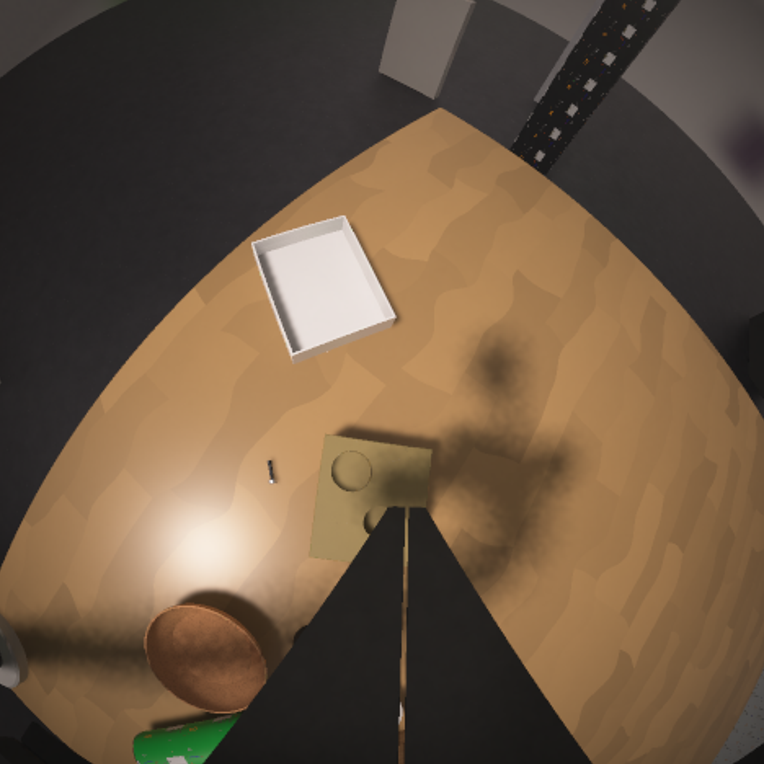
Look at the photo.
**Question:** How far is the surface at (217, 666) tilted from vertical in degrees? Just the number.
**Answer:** 90

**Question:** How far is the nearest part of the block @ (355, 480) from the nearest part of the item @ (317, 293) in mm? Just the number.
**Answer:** 67

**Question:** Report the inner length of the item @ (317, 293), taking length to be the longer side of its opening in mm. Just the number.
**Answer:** 111

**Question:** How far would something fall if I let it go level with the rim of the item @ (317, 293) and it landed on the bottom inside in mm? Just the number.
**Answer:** 20

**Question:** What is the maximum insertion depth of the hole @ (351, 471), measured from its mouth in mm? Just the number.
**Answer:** 7

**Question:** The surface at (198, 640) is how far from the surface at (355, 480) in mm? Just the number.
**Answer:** 194

